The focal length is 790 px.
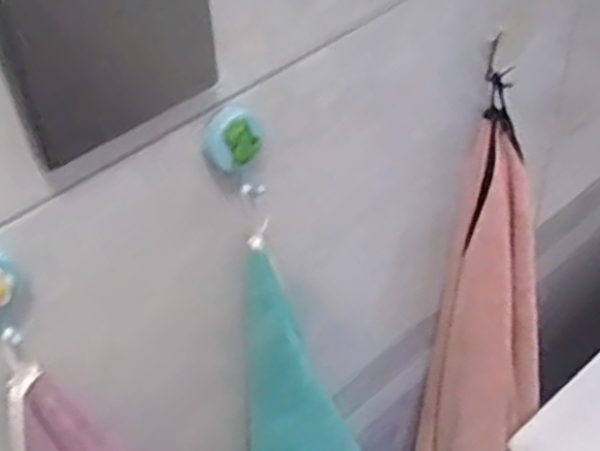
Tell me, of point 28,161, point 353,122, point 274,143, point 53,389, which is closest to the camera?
point 28,161

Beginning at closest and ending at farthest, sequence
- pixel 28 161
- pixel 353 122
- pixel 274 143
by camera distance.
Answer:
1. pixel 28 161
2. pixel 274 143
3. pixel 353 122

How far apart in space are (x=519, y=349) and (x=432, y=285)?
12.4 cm

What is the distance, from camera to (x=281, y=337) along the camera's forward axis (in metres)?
0.452

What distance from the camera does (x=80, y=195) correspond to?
0.343m

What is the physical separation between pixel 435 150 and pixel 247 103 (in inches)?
7.46

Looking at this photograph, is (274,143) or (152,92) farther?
(274,143)

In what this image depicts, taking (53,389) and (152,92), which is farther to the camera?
(53,389)

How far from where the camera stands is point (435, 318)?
2.111 feet

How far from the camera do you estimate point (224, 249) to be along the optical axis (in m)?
0.419

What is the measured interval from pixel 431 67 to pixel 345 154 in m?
0.081

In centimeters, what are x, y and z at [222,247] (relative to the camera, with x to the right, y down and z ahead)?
(-4.1, 1.1, 41.8)

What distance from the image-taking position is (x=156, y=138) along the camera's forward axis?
0.355 m

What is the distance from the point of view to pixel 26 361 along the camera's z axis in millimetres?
355

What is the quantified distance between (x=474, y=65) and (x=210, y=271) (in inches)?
8.65

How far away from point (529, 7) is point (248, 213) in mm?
236

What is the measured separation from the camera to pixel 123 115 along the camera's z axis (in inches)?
13.00

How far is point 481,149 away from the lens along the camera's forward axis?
55.0 cm

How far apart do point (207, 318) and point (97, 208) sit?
0.360 feet

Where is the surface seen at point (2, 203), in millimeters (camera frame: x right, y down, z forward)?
(-119, -9, 316)

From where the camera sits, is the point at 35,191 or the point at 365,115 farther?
the point at 365,115

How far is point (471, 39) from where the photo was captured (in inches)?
19.44

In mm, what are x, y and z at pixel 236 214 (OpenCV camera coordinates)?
(-32, -6, 406)
